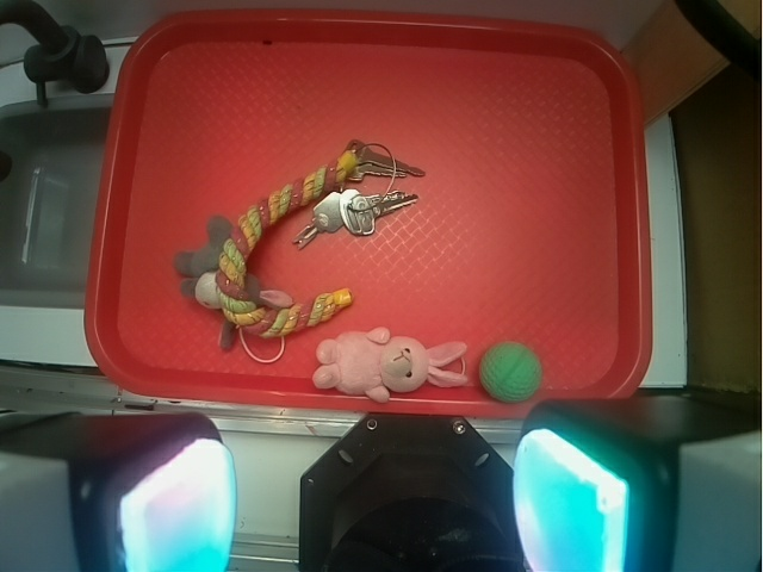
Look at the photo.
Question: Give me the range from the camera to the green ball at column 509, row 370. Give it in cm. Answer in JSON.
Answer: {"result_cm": 26.1}

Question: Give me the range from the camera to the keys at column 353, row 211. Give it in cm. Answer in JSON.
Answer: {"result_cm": 29.4}

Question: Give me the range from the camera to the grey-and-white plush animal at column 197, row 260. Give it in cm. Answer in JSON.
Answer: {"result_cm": 26.6}

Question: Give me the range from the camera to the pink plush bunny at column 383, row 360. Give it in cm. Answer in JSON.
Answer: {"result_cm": 26.6}

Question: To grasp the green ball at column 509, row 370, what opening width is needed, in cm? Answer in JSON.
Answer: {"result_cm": 4.1}

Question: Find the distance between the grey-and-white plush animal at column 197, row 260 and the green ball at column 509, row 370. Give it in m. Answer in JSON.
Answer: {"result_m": 0.224}

